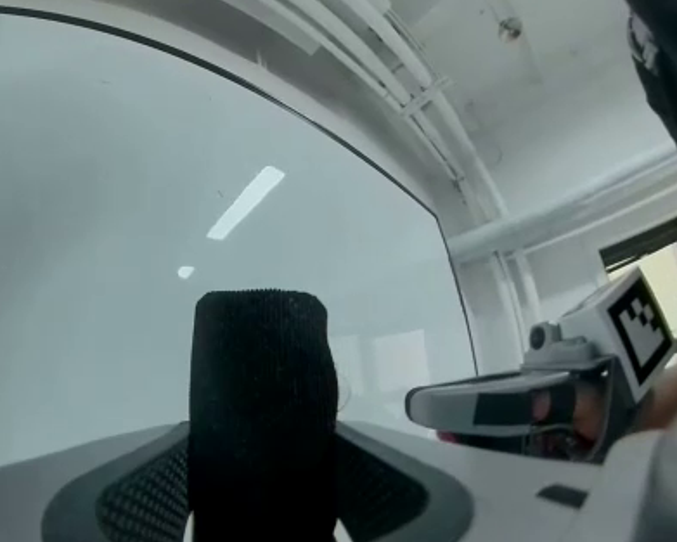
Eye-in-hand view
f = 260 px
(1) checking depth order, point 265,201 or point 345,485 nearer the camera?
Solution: point 345,485
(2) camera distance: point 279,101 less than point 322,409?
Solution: no
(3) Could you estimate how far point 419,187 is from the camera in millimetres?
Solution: 2276
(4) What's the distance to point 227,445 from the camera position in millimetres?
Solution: 72
